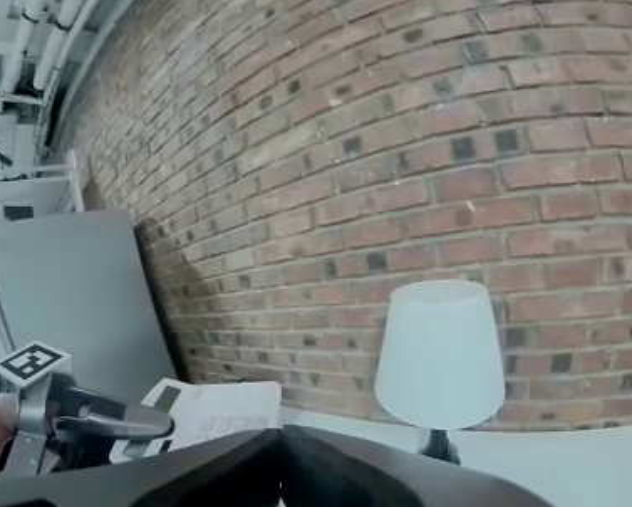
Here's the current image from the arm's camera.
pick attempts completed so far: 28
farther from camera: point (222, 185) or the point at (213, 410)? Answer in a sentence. That's point (222, 185).
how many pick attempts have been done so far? 28 pick attempts
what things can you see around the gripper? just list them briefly lamp, open book or planner, grey panel, another gripper with a marker, pipes
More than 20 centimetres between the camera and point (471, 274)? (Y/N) Y
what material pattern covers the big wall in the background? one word brick
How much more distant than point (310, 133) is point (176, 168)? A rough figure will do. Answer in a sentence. I'd say 20 centimetres.
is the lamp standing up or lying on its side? standing upright
